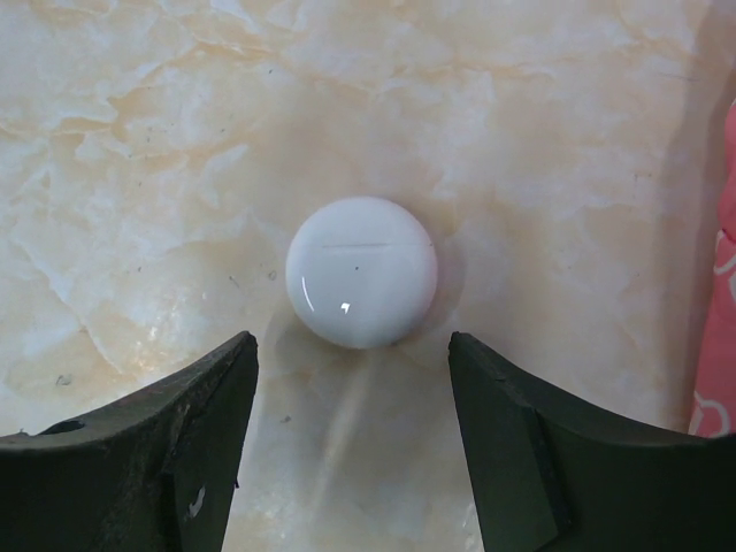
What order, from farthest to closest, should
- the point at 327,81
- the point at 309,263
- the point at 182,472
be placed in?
the point at 327,81 → the point at 309,263 → the point at 182,472

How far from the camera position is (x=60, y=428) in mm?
74

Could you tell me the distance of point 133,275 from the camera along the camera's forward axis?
16.7cm

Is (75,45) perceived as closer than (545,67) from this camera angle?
No

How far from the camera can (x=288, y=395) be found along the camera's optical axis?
0.157m

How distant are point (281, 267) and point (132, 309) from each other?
0.058 meters

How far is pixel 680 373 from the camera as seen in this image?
0.470 feet

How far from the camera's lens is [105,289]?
16.7cm

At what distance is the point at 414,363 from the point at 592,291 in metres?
0.064

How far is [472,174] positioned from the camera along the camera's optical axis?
0.156 m

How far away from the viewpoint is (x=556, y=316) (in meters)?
0.149

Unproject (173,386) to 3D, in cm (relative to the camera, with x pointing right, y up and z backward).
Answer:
(-4.2, -2.3, -9.6)

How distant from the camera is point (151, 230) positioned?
167 mm

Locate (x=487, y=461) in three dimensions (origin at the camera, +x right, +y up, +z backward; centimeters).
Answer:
(2.8, -4.3, -10.5)

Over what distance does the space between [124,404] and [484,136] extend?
0.442 ft

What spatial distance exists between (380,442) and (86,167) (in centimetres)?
15.1

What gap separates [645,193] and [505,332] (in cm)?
6.6

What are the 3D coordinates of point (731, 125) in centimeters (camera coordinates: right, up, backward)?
(11.1, 4.7, -13.5)

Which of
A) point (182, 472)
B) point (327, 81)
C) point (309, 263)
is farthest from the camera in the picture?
point (327, 81)

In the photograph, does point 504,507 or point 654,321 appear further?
point 654,321

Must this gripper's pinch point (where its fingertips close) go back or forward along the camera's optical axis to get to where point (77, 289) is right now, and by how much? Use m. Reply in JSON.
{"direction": "forward", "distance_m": 0.020}

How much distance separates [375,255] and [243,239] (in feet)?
0.173

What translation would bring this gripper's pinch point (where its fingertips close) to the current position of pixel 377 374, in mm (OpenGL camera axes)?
(7, -12, -5)

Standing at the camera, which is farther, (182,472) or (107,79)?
(107,79)

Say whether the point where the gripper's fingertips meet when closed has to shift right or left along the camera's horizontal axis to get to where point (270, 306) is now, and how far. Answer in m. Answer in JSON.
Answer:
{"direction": "left", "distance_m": 0.031}

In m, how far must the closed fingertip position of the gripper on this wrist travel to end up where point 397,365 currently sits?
0.017

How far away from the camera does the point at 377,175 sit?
160mm
